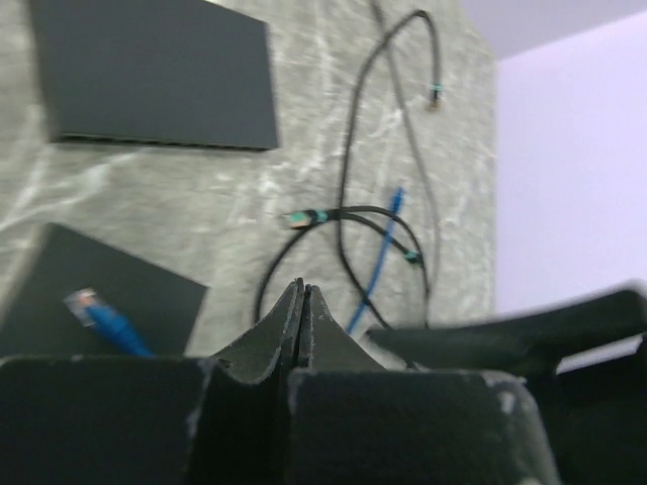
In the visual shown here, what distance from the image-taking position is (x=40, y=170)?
8.59 inches

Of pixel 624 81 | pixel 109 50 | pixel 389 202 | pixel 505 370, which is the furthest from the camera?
pixel 624 81

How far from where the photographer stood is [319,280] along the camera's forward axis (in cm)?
38.7

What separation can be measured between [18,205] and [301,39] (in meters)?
0.28

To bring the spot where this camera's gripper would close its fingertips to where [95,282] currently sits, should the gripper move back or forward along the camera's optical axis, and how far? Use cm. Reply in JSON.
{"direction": "forward", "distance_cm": 6.5}

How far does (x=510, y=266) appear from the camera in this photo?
29.93 inches

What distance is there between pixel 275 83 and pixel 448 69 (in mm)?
397

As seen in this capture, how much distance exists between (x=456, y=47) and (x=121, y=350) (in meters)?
0.68

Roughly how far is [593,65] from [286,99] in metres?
0.67

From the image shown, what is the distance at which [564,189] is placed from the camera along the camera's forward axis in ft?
2.35

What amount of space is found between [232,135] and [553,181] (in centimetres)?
66.8

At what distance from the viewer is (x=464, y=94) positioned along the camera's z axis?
26.79 inches

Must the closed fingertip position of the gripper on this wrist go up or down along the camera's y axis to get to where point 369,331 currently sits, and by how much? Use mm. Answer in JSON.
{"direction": "down", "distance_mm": 27}

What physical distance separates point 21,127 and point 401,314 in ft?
1.36

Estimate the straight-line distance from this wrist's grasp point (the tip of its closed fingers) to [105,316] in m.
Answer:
0.13

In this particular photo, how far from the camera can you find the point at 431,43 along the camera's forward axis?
23.17 inches

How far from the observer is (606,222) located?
0.67 m

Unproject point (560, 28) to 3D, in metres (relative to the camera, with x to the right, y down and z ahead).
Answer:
(0.445, -0.404, 0.730)

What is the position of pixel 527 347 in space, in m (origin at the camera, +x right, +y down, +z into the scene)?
(0.091, 0.045, 0.173)

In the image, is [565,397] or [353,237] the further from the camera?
[353,237]

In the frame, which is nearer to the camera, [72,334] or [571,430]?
[571,430]

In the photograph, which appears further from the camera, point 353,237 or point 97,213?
point 353,237

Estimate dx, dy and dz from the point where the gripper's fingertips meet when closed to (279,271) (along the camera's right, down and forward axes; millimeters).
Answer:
(-31, 5, 198)

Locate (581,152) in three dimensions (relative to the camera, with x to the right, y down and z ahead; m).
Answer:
(0.469, -0.168, 0.707)

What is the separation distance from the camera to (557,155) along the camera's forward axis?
0.73 metres

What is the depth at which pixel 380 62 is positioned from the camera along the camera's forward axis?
0.48m

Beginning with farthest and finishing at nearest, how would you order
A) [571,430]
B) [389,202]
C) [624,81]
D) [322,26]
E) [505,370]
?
[624,81] > [389,202] > [322,26] > [505,370] > [571,430]
